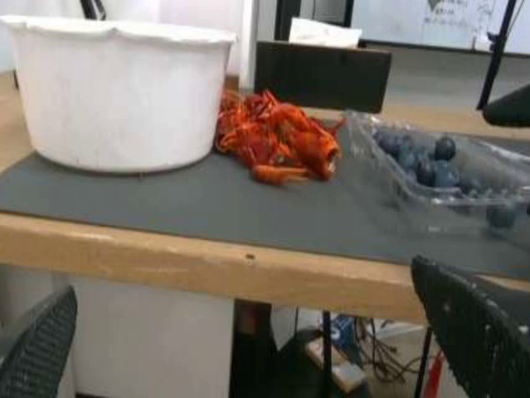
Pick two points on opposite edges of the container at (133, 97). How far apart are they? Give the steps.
Physical size ≈ 17.7 cm
Edge pixels: (21, 91), (219, 102)
Size in pixels = √((219 - 21)² + (102 - 91)²) = 198 px
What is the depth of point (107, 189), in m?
0.329
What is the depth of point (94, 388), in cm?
119.6
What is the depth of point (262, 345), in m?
1.231
